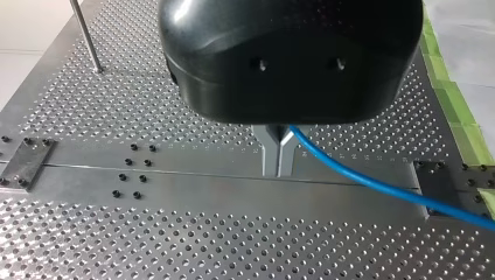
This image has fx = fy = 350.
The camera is forty-four centimetres above the table.
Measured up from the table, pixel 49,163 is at zero centimetres.
